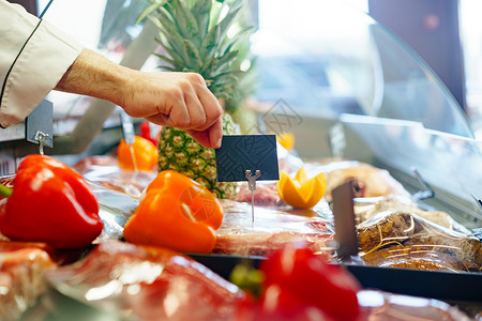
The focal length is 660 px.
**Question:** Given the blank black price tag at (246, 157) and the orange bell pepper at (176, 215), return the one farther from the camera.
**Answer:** The blank black price tag.

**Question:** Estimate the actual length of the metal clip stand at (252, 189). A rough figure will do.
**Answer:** Around 7 centimeters.

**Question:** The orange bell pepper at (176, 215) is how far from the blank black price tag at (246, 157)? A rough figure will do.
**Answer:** Around 14 centimeters.

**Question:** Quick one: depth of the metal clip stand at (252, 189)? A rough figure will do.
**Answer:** Around 77 centimeters.

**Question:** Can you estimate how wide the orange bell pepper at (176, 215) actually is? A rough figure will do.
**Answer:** Around 8 centimeters.

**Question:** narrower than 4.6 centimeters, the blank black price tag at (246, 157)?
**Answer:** No.

